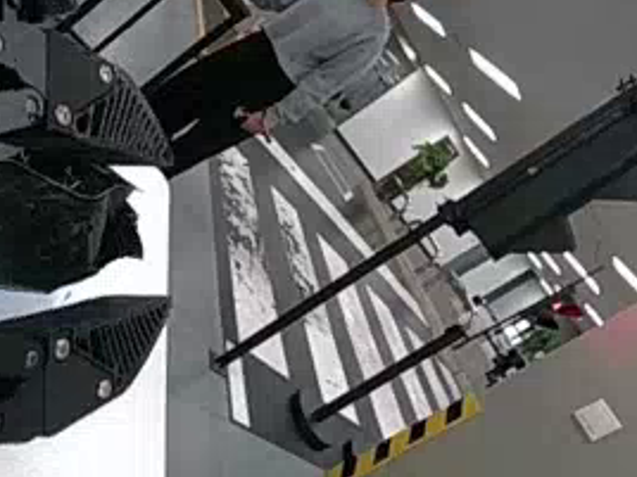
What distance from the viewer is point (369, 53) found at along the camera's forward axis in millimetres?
2182

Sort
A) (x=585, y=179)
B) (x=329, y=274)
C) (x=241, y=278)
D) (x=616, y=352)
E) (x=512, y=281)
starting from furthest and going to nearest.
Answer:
1. (x=512, y=281)
2. (x=329, y=274)
3. (x=241, y=278)
4. (x=616, y=352)
5. (x=585, y=179)

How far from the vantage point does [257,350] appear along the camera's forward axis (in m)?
2.600

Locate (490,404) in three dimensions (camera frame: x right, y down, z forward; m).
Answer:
(0.740, 0.714, 2.195)

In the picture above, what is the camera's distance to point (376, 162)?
7684mm

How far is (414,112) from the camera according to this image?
737.7 cm

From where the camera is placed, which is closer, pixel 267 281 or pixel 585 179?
pixel 585 179

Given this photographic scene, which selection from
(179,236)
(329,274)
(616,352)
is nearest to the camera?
(616,352)

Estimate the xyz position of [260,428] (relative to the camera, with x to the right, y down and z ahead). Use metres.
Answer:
(-0.243, 0.801, 2.194)

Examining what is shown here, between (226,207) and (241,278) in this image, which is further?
(226,207)

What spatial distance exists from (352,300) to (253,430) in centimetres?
280.2

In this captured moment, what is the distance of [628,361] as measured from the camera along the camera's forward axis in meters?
1.974

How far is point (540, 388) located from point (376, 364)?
2261mm

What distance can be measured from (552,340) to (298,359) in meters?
6.802

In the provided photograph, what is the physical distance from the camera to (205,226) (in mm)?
2957

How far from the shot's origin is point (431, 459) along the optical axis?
220.1cm

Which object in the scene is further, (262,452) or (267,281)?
(267,281)

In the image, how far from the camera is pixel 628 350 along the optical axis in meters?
2.002

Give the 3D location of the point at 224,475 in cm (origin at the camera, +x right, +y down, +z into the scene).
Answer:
(-32.5, 82.8, 181.6)

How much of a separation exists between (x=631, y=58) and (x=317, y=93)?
2719mm

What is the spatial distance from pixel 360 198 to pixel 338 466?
5981 millimetres

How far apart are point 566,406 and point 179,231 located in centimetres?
193.8

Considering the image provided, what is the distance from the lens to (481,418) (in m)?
2.180
